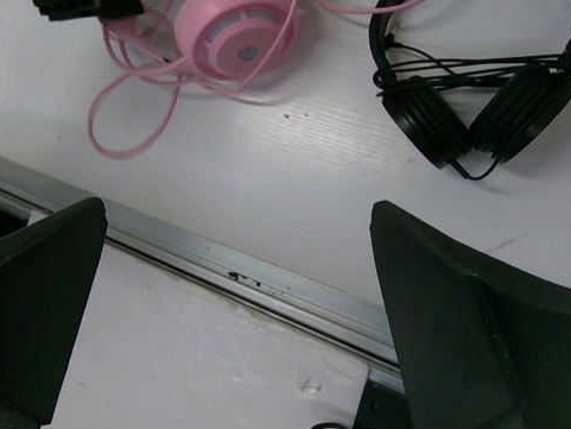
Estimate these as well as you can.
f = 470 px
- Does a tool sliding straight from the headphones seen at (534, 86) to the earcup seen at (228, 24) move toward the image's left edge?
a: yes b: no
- a
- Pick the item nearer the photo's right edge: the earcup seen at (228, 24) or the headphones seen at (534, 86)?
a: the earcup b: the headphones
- b
